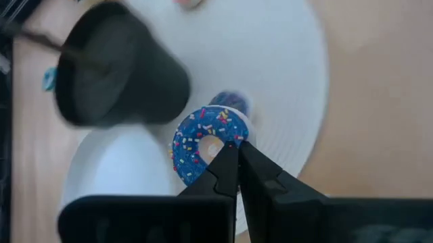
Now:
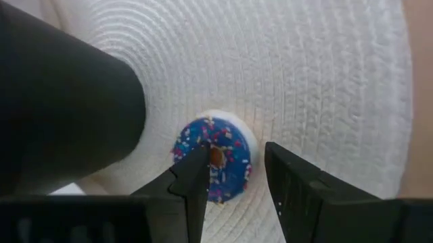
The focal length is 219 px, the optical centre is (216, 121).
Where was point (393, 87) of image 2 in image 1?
[323, 85]
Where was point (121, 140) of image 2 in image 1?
[177, 108]
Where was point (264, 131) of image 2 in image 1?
[260, 106]
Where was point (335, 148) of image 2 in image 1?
[295, 115]
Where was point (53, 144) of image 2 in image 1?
[156, 93]
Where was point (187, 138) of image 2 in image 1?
moved
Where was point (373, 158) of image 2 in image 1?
[312, 119]
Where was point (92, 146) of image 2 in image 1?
[166, 104]
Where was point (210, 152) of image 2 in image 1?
moved
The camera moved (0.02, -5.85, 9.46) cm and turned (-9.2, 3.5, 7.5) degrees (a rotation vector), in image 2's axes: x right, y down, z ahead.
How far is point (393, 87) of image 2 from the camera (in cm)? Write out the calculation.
In image 1: (323, 85)
Lens distortion: small
Corrected for the turn = (323, 85) rotated by (9.2, -3.5, -7.5) degrees = (303, 36)
Parallax in x = 303 - 393 = -90 px
Pixels from centre = 303 - 216 = 87 px
Depth = (focal length * move right - pixels from centre * move ahead) / parallax = (219 * 0.02 - 87 * 9.46) / (-90) = (4.38 - 823.02) / (-90) = -818.64 / (-90) = 9.1 cm
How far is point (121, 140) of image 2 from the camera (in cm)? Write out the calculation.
In image 1: (177, 108)
Lens distortion: small
Corrected for the turn = (177, 108) rotated by (9.2, -3.5, -7.5) degrees = (158, 78)
Parallax in y = 78 - 140 = -62 px
Pixels from centre = 78 - 121 = -43 px
Depth = (focal length * move down - pixels from centre * move ahead) / parallax = (219 * (-5.85) - (-43) * 9.46) / (-62) = (-1281.15 - (-406.78)) / (-62) = -874.37 / (-62) = 14.1 cm
